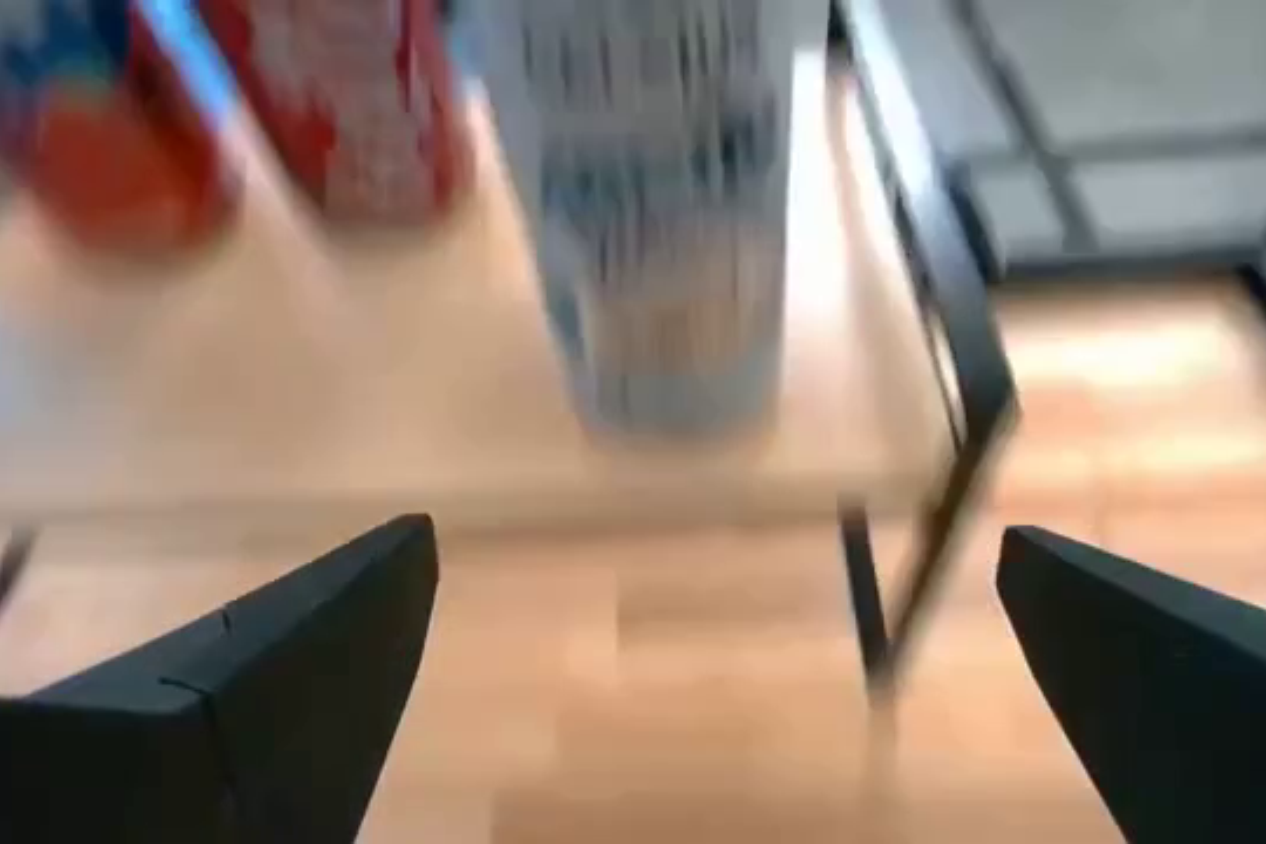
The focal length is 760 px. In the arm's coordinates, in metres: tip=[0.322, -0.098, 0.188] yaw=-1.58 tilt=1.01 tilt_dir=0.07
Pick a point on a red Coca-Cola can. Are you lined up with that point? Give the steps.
Red Coca-Cola can: pixel (338, 66)
Going straight down, the gripper lands at: (766, 812)
Gap right in the image ≈ -0.101 m
Gap up in the image ≈ 0.153 m
Image right, in the arm's axes = (cos(yaw), sin(yaw)) = (cos(-1.58), sin(-1.58)) = (-0.009, -1.000)
Image up, in the arm's axes = (-sin(yaw), cos(yaw)) = (1.000, -0.009)
Move = gap right × image right + gap up × image up = -0.101 × (-0.009, -1.000) + 0.153 × (1.000, -0.009) = (0.154, 0.100) m
Target = tip + move = (0.322, -0.098) + (0.154, 0.100) = (0.476, 0.002) m
Distance to move = √(0.154² + 0.100²) = 0.184 m
Lined up (within 0.02 m)? 0.184 ≥ 0.02, so no
